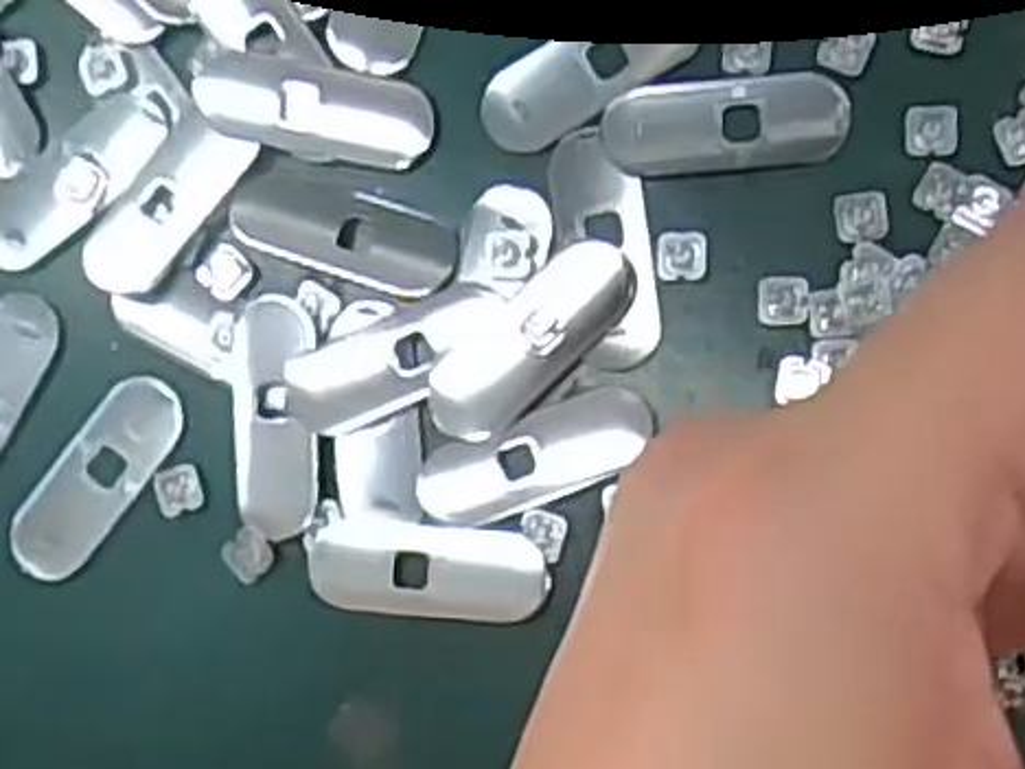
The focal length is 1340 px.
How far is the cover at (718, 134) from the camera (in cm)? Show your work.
Edges: (599, 135), (851, 112)
Physical size ~ 5.2 cm
Size in the image = sqrt((851 - 599)**2 + (135 - 112)**2) = 253 px
Distance from the camera = focal length * physical size / size in the image = 1340 * 5.2 / 253 = 27.5 cm
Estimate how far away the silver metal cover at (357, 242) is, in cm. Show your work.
Edges: (236, 197), (454, 269)
Physical size ~ 4.9 cm
Size in the image = sqrt((454 - 236)**2 + (269 - 197)**2) = 230 px
Distance from the camera = focal length * physical size / size in the image = 1340 * 4.9 / 230 = 28.5 cm
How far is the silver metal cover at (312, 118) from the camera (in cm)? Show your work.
Edges: (191, 84), (435, 136)
Physical size ~ 5.3 cm
Size in the image = sqrt((435 - 191)**2 + (136 - 84)**2) = 249 px
Distance from the camera = focal length * physical size / size in the image = 1340 * 5.3 / 249 = 28.5 cm
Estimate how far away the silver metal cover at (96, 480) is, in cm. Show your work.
Edges: (167, 384), (21, 572)
Physical size ~ 5.2 cm
Size in the image = sqrt((167 - 21)**2 + (572 - 384)**2) = 238 px
Distance from the camera = focal length * physical size / size in the image = 1340 * 5.2 / 238 = 29.3 cm
